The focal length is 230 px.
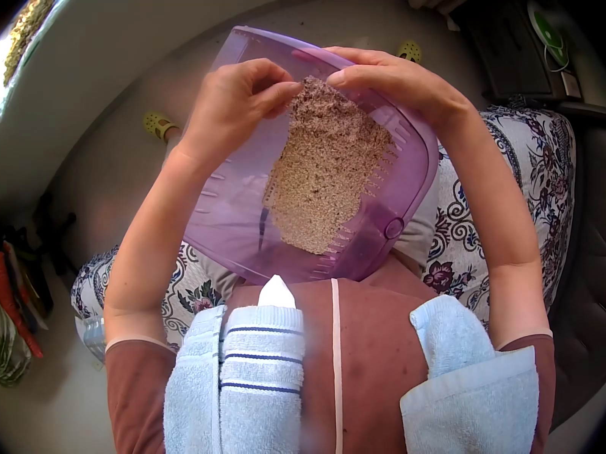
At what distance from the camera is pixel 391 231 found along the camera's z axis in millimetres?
253

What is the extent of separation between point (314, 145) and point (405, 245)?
0.227 meters

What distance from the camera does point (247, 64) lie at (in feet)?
0.505

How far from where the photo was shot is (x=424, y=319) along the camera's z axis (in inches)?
6.29

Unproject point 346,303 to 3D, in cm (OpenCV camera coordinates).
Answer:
(3.9, 6.7, 19.5)

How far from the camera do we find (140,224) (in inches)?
6.90

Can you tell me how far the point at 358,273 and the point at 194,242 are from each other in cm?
19.4

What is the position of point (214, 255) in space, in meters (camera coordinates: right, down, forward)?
(-0.103, 0.033, 0.256)

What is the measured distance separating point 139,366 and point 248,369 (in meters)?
0.119

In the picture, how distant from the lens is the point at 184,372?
5.73 inches

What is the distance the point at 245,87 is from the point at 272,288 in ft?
0.587

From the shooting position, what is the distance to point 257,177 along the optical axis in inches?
10.62

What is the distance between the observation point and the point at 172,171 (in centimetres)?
16.6

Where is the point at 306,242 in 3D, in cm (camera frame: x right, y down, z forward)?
(0.5, 2.1, 30.8)

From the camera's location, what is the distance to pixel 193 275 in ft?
1.652

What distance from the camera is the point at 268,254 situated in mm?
349

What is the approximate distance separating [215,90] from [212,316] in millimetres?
198
